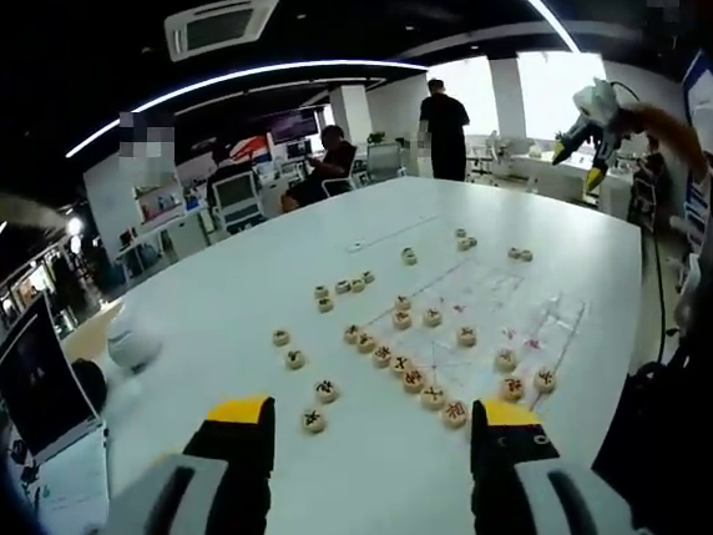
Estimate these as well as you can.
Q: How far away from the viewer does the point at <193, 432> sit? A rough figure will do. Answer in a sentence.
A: It's about 24 cm away.
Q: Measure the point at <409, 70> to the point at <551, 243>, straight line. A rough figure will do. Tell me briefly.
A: Roughly 607 cm in a straight line.
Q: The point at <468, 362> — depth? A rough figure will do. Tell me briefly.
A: Maybe 27 cm.
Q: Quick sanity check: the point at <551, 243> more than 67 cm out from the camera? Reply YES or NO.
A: NO.
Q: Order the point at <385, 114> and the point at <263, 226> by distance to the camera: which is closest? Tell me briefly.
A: The point at <263, 226>.
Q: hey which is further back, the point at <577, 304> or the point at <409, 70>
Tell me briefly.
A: Farther: the point at <409, 70>
